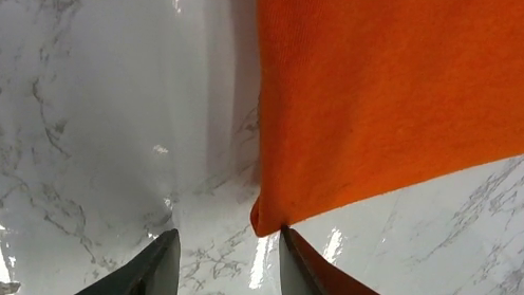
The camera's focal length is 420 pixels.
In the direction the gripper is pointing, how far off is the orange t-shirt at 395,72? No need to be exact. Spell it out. Three centimetres
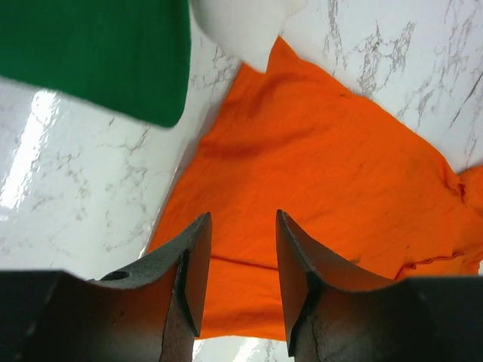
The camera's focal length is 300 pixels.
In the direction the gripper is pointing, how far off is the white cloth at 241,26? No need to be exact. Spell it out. Five centimetres
